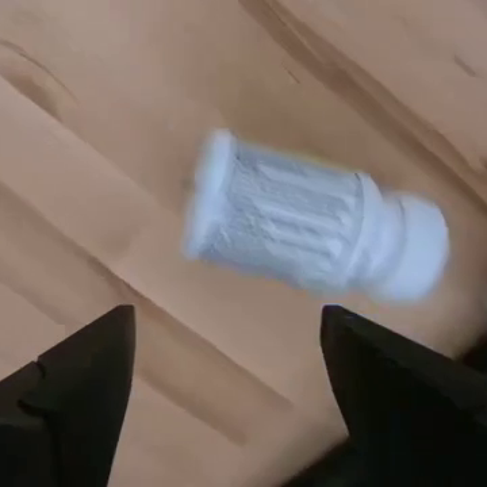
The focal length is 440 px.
**open gripper how much for the small white bottle at (x=295, y=221)? Roughly is fine.**
5 centimeters

**What is the true length of the small white bottle at (x=295, y=221), not its size in pixels? Roughly is fine.**
10 centimeters

**I'd like the distance from the camera to the white cap at (x=413, y=276). Roughly is fine.**
16 centimeters

